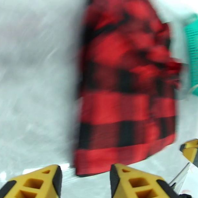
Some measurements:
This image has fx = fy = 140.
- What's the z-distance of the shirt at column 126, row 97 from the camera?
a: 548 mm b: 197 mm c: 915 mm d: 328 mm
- b
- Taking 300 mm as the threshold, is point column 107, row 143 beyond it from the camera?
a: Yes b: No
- b
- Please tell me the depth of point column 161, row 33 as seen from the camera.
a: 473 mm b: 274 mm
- b
